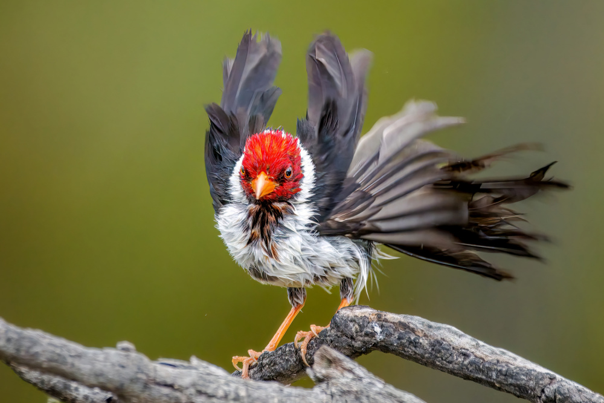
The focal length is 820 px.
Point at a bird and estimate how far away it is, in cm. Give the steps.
Pixel: (346, 184)
Endpoints: (207, 141), (542, 238)
Size in the image = √((542 - 207)² + (238 - 141)²) = 349 px
Physical size ≈ 11.3 cm
Distance from the camera = focal length · physical size / size in the image = 820 · 11.3 / 349 = 26.6 cm
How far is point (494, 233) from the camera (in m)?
0.256
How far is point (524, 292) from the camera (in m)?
0.389
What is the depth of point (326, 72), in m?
0.286
